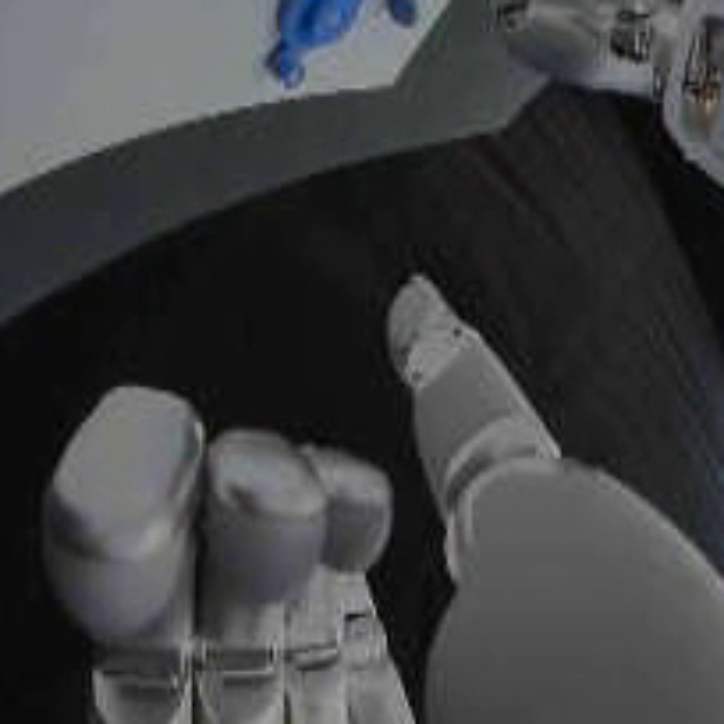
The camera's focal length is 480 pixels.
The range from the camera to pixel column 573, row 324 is 134.1 cm.
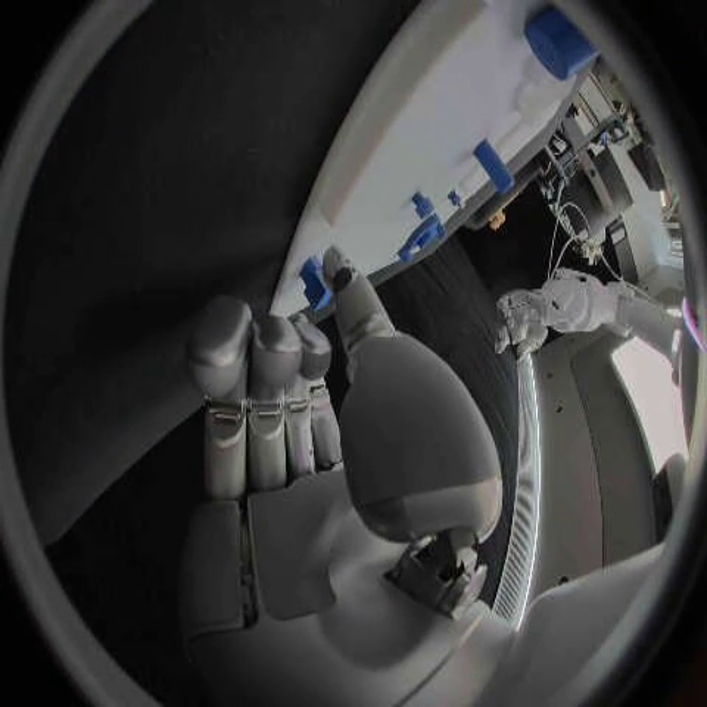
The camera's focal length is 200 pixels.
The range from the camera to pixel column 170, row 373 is 11.2 cm.
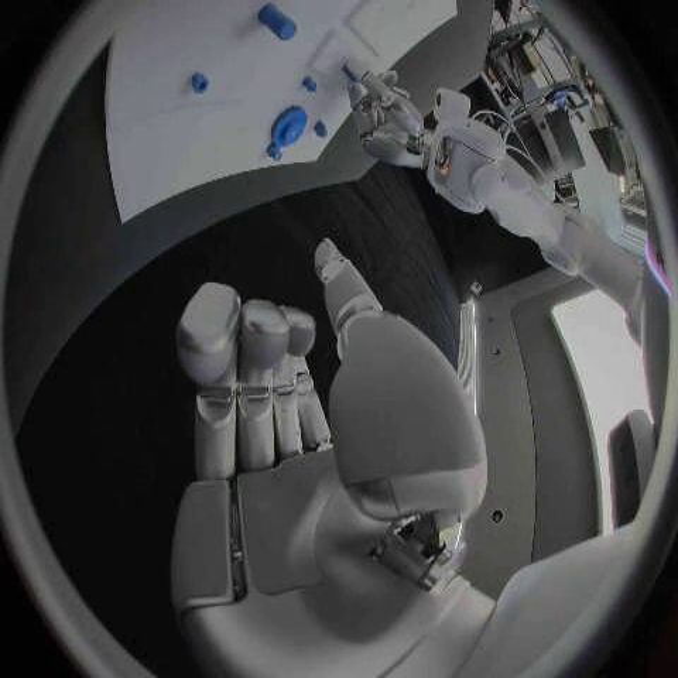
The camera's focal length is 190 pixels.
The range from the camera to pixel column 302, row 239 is 86.1 cm.
